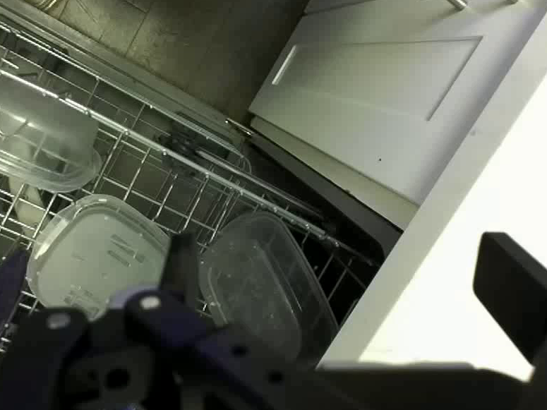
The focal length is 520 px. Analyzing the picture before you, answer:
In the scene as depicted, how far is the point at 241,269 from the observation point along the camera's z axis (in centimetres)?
62.9

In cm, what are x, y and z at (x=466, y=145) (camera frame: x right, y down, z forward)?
(13.5, -4.2, 37.2)

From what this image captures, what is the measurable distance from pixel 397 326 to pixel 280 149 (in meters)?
0.507

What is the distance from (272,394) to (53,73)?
3.115ft

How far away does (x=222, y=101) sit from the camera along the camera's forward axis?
1154 millimetres

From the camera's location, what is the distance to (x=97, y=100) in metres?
0.928

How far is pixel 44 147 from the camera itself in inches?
19.49

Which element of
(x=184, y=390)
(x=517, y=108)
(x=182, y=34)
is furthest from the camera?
(x=182, y=34)

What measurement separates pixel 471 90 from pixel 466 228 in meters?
0.141

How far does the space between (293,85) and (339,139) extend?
319 millimetres

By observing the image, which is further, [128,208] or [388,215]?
[128,208]

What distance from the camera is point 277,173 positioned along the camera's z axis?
34.39 inches

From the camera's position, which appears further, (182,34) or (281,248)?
(182,34)

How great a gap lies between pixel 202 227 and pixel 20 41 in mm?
522

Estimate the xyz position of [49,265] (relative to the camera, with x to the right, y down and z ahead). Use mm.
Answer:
(-259, 70, 584)

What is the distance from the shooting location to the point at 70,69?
914 millimetres

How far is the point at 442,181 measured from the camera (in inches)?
14.93

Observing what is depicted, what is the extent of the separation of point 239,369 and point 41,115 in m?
0.473

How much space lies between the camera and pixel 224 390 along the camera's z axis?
0.085 meters

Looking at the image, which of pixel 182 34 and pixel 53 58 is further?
pixel 182 34

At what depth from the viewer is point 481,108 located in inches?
16.13

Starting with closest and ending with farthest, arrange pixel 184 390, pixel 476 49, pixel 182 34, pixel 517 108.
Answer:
pixel 184 390, pixel 517 108, pixel 476 49, pixel 182 34

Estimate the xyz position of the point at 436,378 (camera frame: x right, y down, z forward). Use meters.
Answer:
(0.030, 0.032, 0.097)
